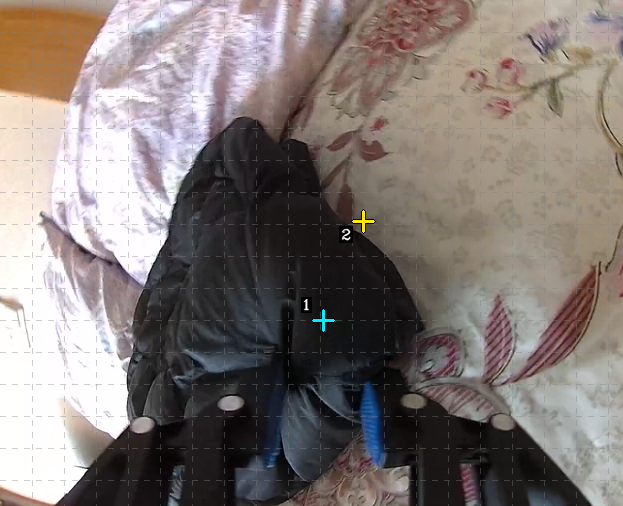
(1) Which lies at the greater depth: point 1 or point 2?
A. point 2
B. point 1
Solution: A
